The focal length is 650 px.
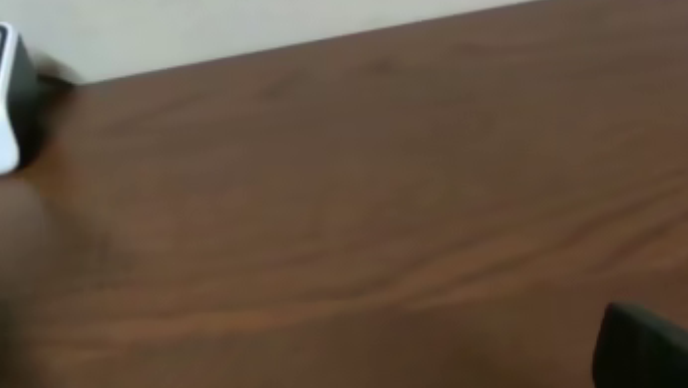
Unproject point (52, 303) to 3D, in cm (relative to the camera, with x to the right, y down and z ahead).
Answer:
(-16.4, 6.2, 35.0)

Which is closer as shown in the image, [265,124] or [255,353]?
[255,353]

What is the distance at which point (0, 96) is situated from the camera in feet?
1.464

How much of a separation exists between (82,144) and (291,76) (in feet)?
0.593

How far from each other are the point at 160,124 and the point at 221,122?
0.053m

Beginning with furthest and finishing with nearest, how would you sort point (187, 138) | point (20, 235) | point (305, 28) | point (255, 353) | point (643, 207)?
point (305, 28), point (187, 138), point (20, 235), point (643, 207), point (255, 353)

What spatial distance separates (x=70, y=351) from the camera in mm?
320

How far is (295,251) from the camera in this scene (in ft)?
1.193

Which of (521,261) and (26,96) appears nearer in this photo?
(521,261)

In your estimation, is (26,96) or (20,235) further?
(26,96)

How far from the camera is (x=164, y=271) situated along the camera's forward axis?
362 mm

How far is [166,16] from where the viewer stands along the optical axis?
566mm

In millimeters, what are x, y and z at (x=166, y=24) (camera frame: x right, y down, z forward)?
(-164, -156, 570)

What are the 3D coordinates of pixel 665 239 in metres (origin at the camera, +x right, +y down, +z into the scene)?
(0.155, 0.021, 0.341)

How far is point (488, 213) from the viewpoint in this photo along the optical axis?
37.1cm

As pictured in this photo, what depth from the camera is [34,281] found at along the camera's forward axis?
0.367 m

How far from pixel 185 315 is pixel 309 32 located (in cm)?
34.1

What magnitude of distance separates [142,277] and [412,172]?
0.175m

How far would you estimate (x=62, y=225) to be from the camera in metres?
0.409

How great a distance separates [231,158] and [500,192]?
0.591ft

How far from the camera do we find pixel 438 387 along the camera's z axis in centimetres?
28.6

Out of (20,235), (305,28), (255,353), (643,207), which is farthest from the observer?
(305,28)

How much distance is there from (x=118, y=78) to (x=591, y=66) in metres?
0.404
